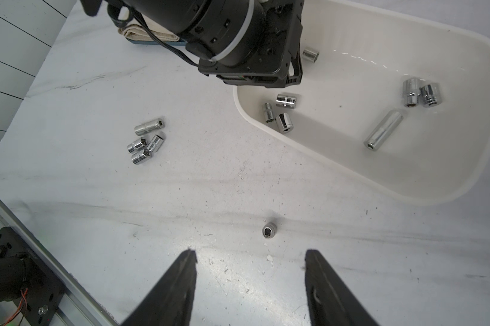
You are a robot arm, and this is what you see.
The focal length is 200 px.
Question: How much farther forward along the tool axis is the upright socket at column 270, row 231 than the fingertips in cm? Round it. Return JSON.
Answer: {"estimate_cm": 11}

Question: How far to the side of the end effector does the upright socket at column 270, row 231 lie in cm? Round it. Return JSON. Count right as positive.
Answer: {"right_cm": 2}

